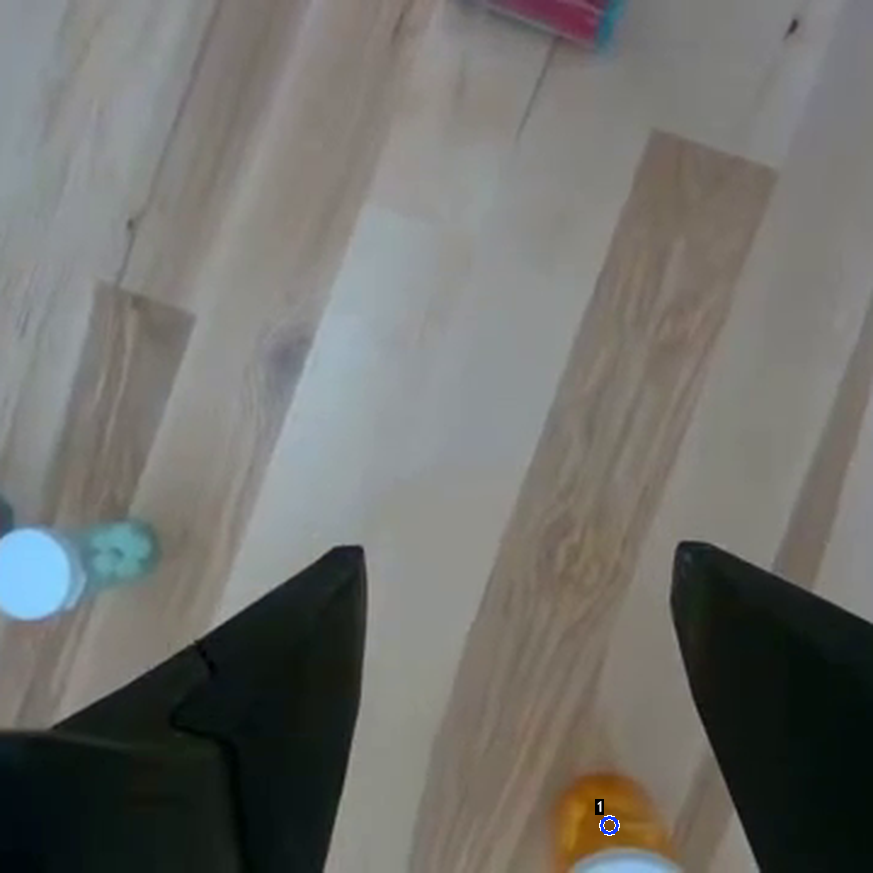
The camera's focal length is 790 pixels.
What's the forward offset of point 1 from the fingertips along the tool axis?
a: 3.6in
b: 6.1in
a
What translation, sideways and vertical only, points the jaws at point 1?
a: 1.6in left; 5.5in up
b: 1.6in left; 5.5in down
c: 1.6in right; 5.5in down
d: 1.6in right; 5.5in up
c
